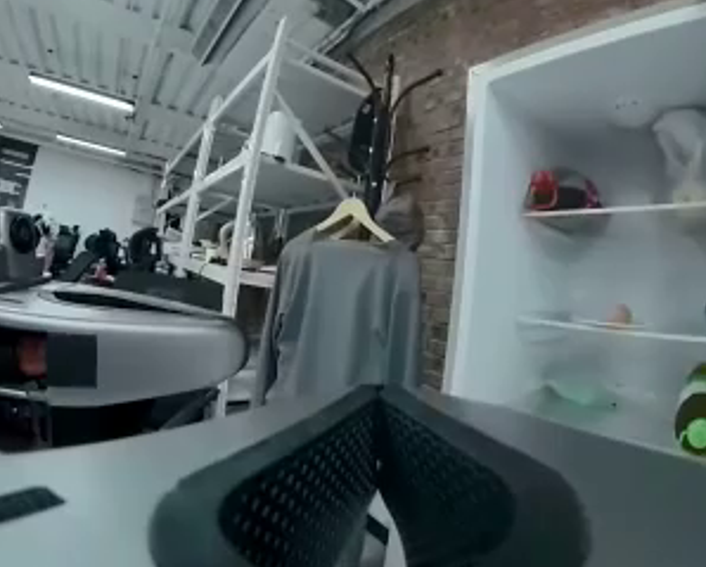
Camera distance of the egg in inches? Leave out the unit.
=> 20.7
